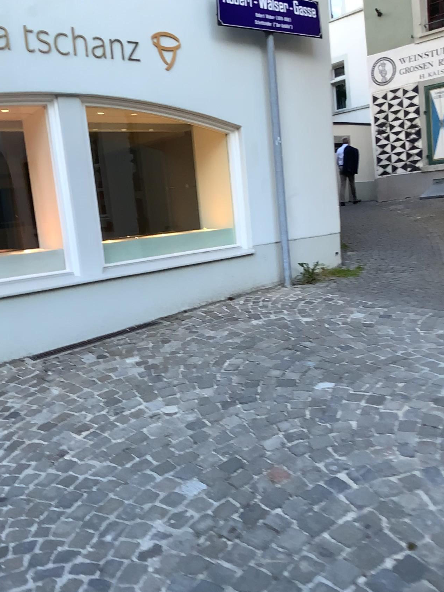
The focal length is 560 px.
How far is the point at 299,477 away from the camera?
2263mm

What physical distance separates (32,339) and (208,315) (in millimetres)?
1404

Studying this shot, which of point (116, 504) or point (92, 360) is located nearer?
point (116, 504)

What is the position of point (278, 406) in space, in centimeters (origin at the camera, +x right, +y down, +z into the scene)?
(29, 57, 287)

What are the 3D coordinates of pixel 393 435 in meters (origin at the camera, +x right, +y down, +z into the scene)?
(0.74, 0.60, 2.45)

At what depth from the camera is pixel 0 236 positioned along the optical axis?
4.63 m

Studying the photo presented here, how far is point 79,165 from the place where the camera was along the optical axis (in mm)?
4177

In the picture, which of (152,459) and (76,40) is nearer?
(152,459)

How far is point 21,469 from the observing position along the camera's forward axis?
8.36 feet

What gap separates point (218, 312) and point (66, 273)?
128 cm

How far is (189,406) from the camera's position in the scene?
118 inches

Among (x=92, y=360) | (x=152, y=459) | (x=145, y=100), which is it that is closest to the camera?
(x=152, y=459)

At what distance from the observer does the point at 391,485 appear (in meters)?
2.14

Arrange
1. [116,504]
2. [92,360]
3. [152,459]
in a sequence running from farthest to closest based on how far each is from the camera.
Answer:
[92,360] → [152,459] → [116,504]

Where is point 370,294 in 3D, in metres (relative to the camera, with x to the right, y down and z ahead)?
(1.26, -0.01, 4.75)

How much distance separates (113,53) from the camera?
13.9ft

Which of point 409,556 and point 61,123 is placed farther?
point 61,123

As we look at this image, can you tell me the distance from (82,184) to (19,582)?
117 inches

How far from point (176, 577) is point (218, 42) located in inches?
171

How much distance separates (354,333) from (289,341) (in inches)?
17.8

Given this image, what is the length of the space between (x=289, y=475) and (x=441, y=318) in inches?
88.9

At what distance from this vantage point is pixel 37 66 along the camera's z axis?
3.89 meters

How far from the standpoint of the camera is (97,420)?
2.94 metres
